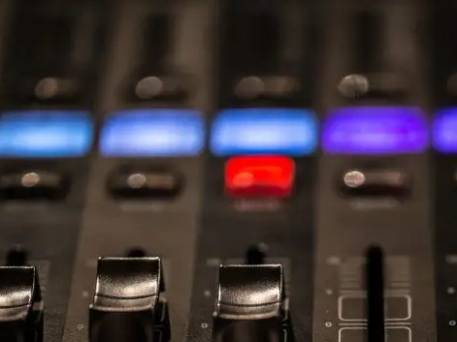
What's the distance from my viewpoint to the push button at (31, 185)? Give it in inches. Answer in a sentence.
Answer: The camera is separated from the push button at (31, 185) by 11.7 in.
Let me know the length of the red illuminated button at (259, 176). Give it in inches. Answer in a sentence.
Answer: Measured end to end, the red illuminated button at (259, 176) is approximately 0.5 in.
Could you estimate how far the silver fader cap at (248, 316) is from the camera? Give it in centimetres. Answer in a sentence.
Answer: The distance between the lens and the silver fader cap at (248, 316) is 26.9 cm.
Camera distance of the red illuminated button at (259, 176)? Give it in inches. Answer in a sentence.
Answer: The red illuminated button at (259, 176) sits 11.8 in from the camera.
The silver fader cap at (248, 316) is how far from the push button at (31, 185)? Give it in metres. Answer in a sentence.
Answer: A string stretched from the push button at (31, 185) to the silver fader cap at (248, 316) would measure 0.059 m.
